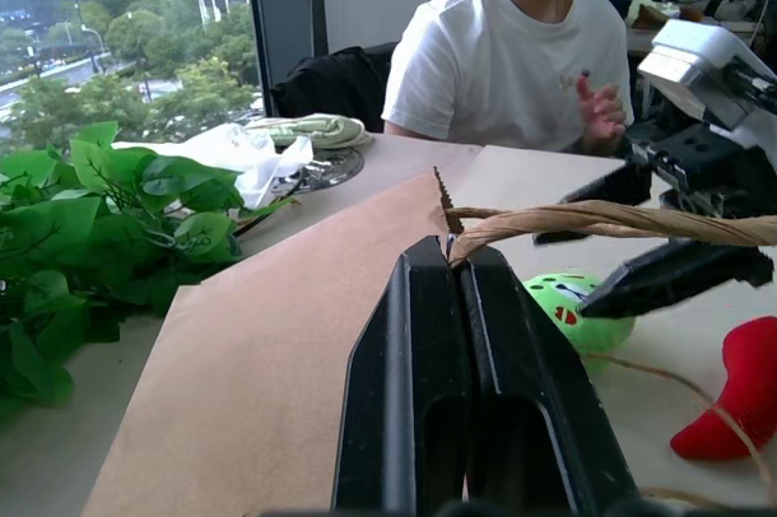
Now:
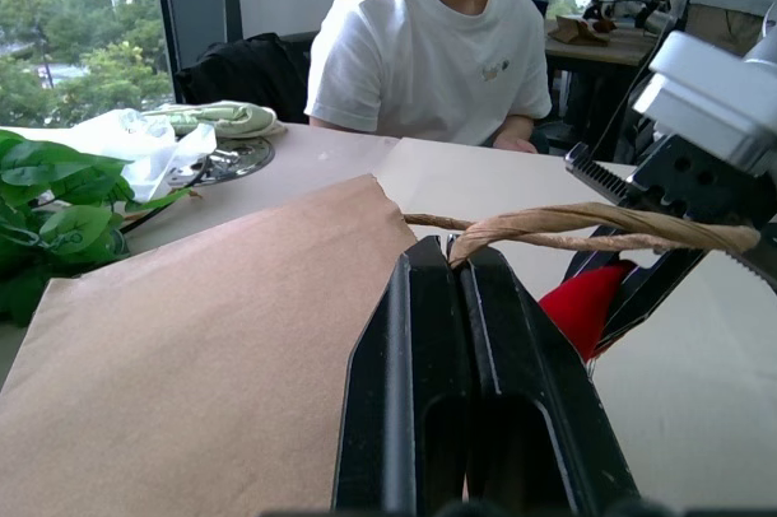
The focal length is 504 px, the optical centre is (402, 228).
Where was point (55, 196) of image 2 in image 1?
[182, 204]
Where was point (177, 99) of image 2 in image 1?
[269, 112]
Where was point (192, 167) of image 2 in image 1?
[291, 176]
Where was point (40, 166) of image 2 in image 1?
[172, 178]
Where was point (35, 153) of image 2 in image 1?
[168, 167]
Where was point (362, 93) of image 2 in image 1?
[438, 101]
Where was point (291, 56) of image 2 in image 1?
[374, 68]
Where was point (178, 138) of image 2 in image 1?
[279, 149]
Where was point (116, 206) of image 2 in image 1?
[230, 213]
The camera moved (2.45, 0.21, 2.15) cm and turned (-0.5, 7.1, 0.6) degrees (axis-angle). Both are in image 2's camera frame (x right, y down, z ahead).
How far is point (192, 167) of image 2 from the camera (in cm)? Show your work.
In image 1: (291, 176)
Lens distortion: small
Corrected for the turn = (291, 176) rotated by (0.5, -7.1, -0.6) degrees = (223, 171)
Parallax in x = 223 - 192 = 31 px
Pixels from centre = 223 - 402 = -179 px
Depth = (focal length * move right - pixels from centre * move ahead) / parallax = (504 * 2.45 - (-179) * 2.15) / 31 = (1234.8 - (-384.85)) / 31 = 1619.65 / 31 = 52.2 cm
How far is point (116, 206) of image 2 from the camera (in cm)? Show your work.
In image 1: (230, 213)
Lens distortion: small
Corrected for the turn = (230, 213) rotated by (0.5, -7.1, -0.6) degrees = (157, 210)
Parallax in x = 157 - 116 = 41 px
Pixels from centre = 157 - 402 = -245 px
Depth = (focal length * move right - pixels from centre * move ahead) / parallax = (504 * 2.45 - (-245) * 2.15) / 41 = (1234.8 - (-526.75)) / 41 = 1761.55 / 41 = 43.0 cm
